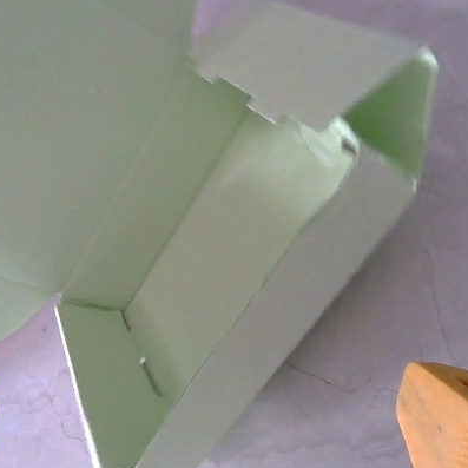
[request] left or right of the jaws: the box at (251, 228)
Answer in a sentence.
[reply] The lateral correction needed for the box at (251, 228) is to the right.
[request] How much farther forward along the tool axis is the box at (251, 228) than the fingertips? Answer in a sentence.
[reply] Looking down the gripper's axis, the fingertips are behind the box at (251, 228) by 4.7 in.
